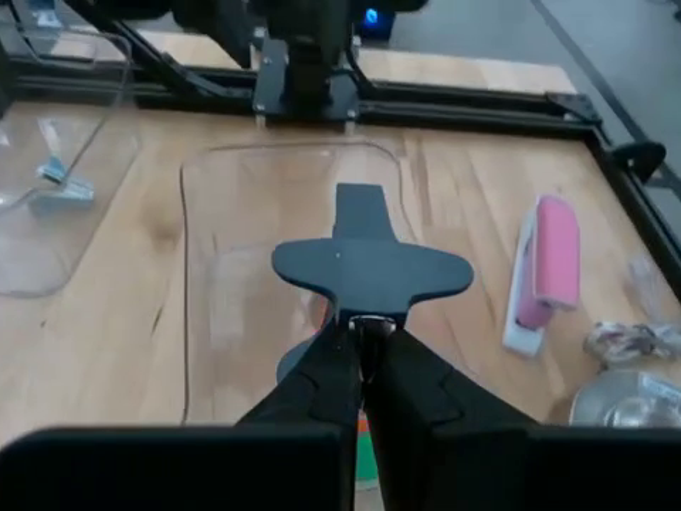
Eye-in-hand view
**Question:** How far apart are the surface at (525, 216) and the surface at (542, 368) in real space, point to point? Answer in centimetres. Number only.
**Answer:** 17.5

**Question:** Estimate the distance from the camera to the surface at (525, 216). Answer in centimetres. Number only.
**Answer:** 49.4

**Question:** Order the surface at (659, 22) and the surface at (542, 368) by distance to the camera: which is closest?
**Answer:** surface at (542, 368)

**Question:** From the camera, how far is the surface at (643, 391)? Answer in centimetres. Number only.
**Answer:** 34.4

